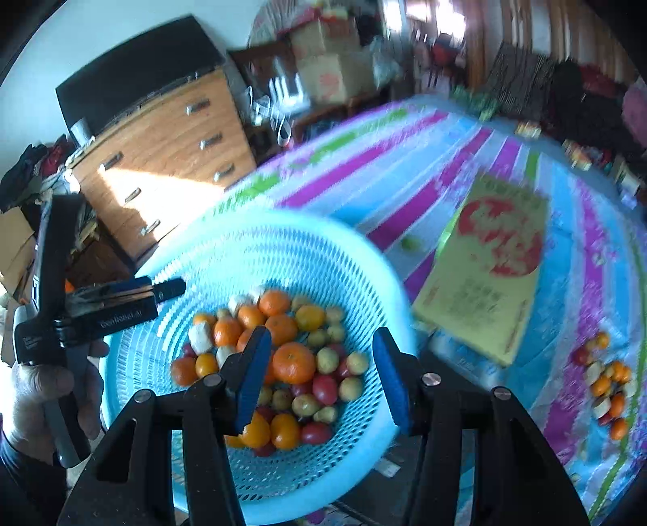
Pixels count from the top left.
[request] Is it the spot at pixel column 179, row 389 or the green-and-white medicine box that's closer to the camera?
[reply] no green-and-white medicine box visible
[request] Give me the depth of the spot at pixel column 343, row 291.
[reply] 29.2 centimeters
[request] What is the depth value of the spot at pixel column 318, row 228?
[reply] 28.3 centimeters
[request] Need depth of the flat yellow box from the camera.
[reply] 21.4 centimeters
